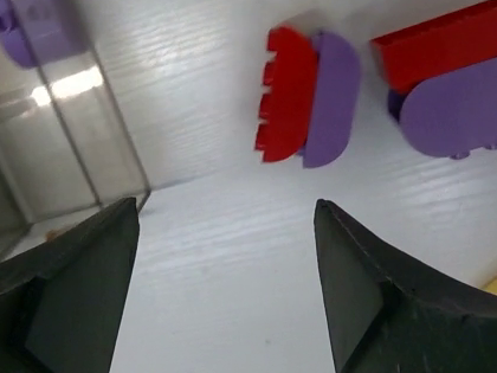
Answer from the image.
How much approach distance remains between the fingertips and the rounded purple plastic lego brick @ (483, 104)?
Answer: I'd say 65 millimetres.
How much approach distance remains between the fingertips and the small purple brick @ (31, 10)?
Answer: I'd say 110 millimetres.
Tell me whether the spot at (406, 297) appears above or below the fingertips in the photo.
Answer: The spot at (406, 297) appears below the fingertips in the photo.
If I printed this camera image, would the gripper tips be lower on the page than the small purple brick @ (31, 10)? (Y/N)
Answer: Y.
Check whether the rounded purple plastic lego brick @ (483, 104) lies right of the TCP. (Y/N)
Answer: Y
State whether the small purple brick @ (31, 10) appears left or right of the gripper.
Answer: Going by the photo, left.
